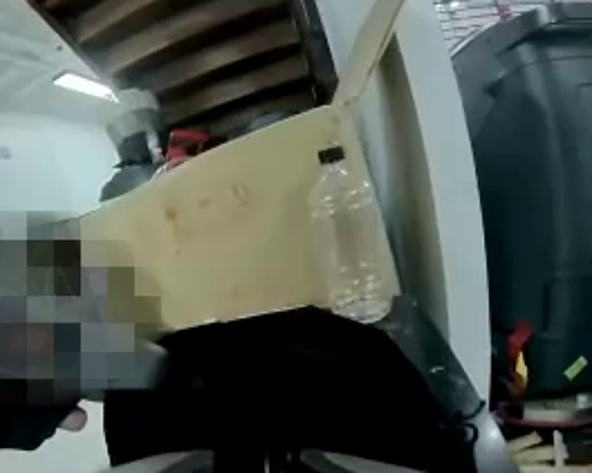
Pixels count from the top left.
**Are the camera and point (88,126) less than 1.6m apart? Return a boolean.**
False

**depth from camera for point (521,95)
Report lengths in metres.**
0.69m.

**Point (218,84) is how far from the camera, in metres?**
2.20m.

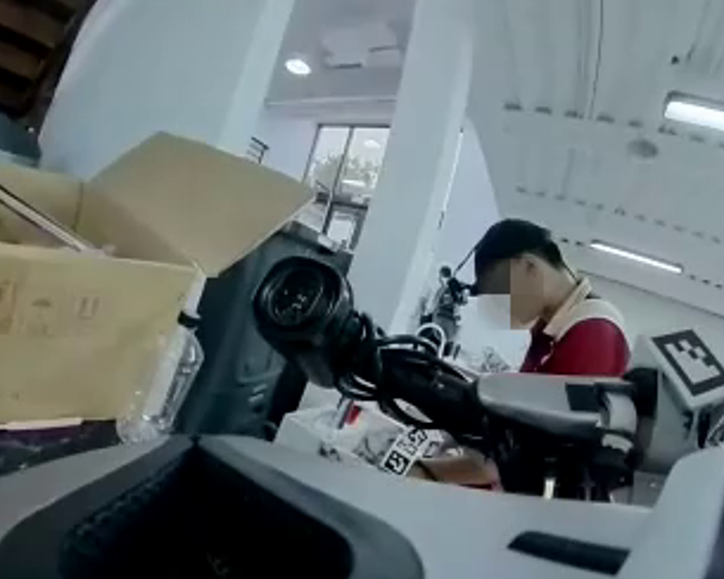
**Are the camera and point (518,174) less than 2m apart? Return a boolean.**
False

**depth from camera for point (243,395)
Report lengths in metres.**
1.16m.

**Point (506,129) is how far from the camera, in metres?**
3.06m.

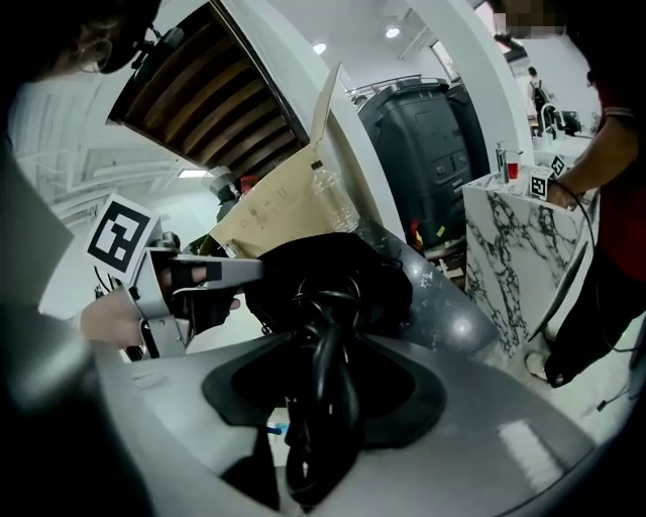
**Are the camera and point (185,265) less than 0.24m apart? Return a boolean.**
True

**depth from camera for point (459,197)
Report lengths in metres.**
0.68m.

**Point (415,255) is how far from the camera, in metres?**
0.23m.

